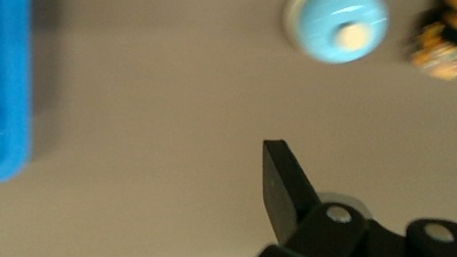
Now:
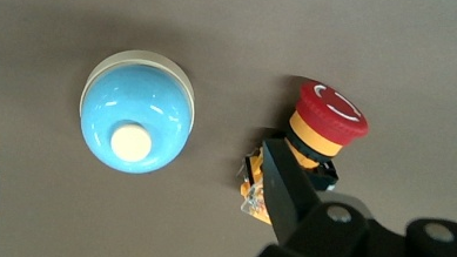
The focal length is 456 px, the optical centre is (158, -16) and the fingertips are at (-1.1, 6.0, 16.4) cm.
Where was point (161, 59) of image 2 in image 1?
out of view
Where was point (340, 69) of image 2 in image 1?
out of view
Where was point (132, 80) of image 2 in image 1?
out of view
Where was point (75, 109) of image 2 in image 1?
[281, 30]
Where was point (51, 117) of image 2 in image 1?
[262, 40]
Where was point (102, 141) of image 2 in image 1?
[328, 42]
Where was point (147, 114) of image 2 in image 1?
[357, 15]
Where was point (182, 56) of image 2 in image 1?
out of view
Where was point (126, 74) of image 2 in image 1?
out of view
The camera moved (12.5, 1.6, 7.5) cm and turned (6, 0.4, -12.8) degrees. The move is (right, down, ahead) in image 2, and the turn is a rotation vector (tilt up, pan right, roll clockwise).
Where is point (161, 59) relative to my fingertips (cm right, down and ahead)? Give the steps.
Match in image 1: out of view, so can't triangulate
Depth: about 25.2 cm
Right of the camera = (x - centre x) * depth / focal length = (161 - 158) * 25.2 / 456 = 0.2 cm
Down from the camera = (y - centre y) * depth / focal length = (59 - (-16)) * 25.2 / 456 = 4.1 cm
Offset = (right, down, depth) - fingertips = (0.2, 4.1, 25.2) - (-1.1, 6.0, 16.4) = (1.3, -1.9, 8.8) cm
Would closing now pinch that exact spot? no
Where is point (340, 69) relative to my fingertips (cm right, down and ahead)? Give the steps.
Match in image 1: out of view, so can't triangulate
Depth: about 25.3 cm
Right of the camera = (x - centre x) * depth / focal length = (340 - 158) * 25.3 / 456 = 10.1 cm
Down from the camera = (y - centre y) * depth / focal length = (69 - (-16)) * 25.3 / 456 = 4.7 cm
Offset = (right, down, depth) - fingertips = (10.1, 4.7, 25.3) - (-1.1, 6.0, 16.4) = (11.2, -1.3, 8.9) cm
Would closing now pinch that exact spot? no
